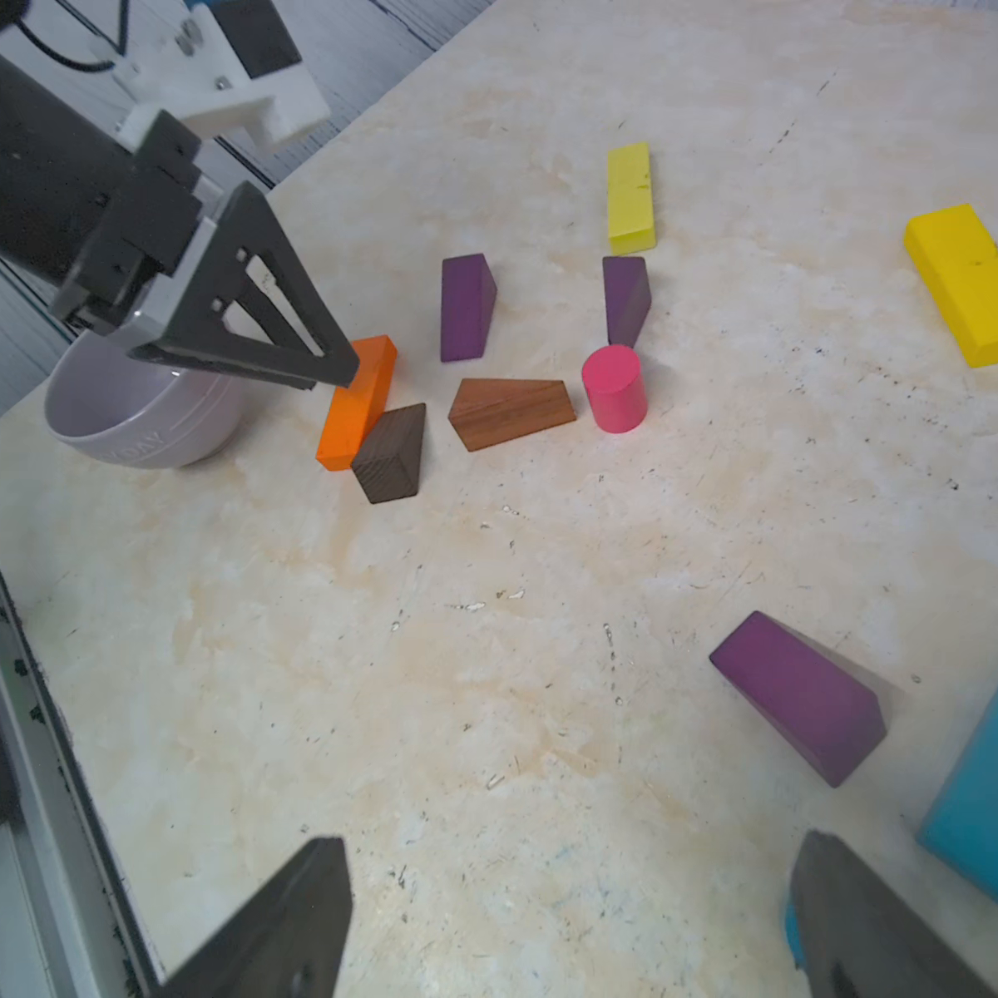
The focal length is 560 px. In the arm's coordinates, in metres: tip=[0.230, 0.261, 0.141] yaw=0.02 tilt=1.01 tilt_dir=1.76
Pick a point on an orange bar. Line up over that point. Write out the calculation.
Orange bar: at (345, 421)
Where the gripper would land: (667, 865)
Gap right in the picture ≈ -0.176 m
Gap up in the picture ≈ 0.215 m
Picture right, in the arm's axes = (cos(yaw), sin(yaw)) = (cos(0.02), sin(0.02)) = (1.000, 0.020)
Picture up, in the arm's axes = (-sin(yaw), cos(yaw)) = (-0.020, 1.000)
Move = gap right · picture right + gap up · picture up = -0.176 · (1.000, 0.020) + 0.215 · (-0.020, 1.000) = (-0.180, 0.211) m
Goal = tip + move = (0.230, 0.261) + (-0.180, 0.211) = (0.050, 0.472) m
Length of the move = √((-0.180)² + 0.211²) = 0.277 m
Lined up before moving (within 0.02 m)? 0.277 ≥ 0.02, so no
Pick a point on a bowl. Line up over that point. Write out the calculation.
Bowl: at (190, 403)
Where the gripper would land: (667, 865)
Gap right in the picture ≈ -0.248 m
Gap up in the picture ≈ 0.209 m
Picture right, in the arm's axes = (cos(yaw), sin(yaw)) = (cos(0.02), sin(0.02)) = (1.000, 0.020)
Picture up, in the arm's axes = (-sin(yaw), cos(yaw)) = (-0.020, 1.000)
Move = gap right · picture right + gap up · picture up = -0.248 · (1.000, 0.020) + 0.209 · (-0.020, 1.000) = (-0.252, 0.204) m
Goal = tip + move = (0.230, 0.261) + (-0.252, 0.204) = (-0.022, 0.465) m
Length of the move = √((-0.252)² + 0.204²) = 0.324 m
Lined up before moving (within 0.02 m)? 0.324 ≥ 0.02, so no
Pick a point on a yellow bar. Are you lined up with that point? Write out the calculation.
Yellow bar: at (994, 317)
Where the gripper would land: (667, 865)
Gap right in the picture ≈ 0.164 m
Gap up in the picture ≈ 0.204 m
Picture right, in the arm's axes = (cos(yaw), sin(yaw)) = (cos(0.02), sin(0.02)) = (1.000, 0.020)
Picture up, in the arm's axes = (-sin(yaw), cos(yaw)) = (-0.020, 1.000)
Move = gap right · picture right + gap up · picture up = 0.164 · (1.000, 0.020) + 0.204 · (-0.020, 1.000) = (0.160, 0.207) m
Goal = tip + move = (0.230, 0.261) + (0.160, 0.207) = (0.390, 0.468) m
Length of the move = √(0.160² + 0.207²) = 0.262 m
Lined up (within 0.02 m)? 0.262 ≥ 0.02, so no
